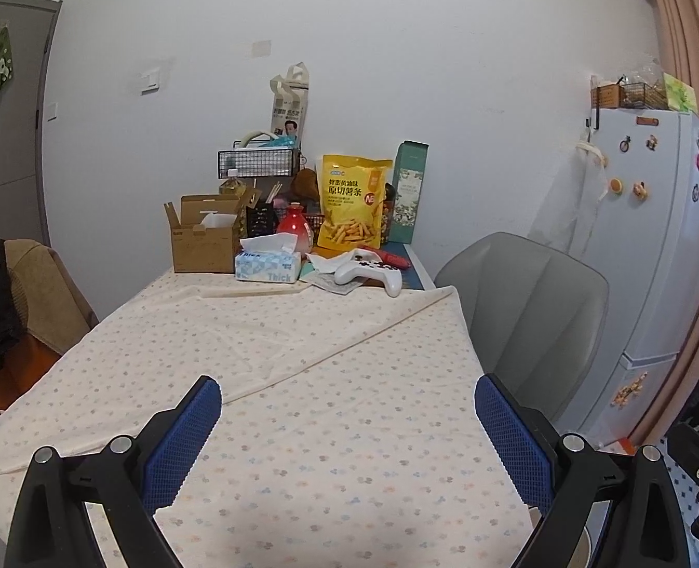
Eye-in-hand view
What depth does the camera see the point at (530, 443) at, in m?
~0.068m
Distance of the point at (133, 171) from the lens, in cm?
~106.7cm
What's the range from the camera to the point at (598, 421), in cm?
~84.9cm
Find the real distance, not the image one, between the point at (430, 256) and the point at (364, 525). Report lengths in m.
~1.055m
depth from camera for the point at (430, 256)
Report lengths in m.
~1.196m
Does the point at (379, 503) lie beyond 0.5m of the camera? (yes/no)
No
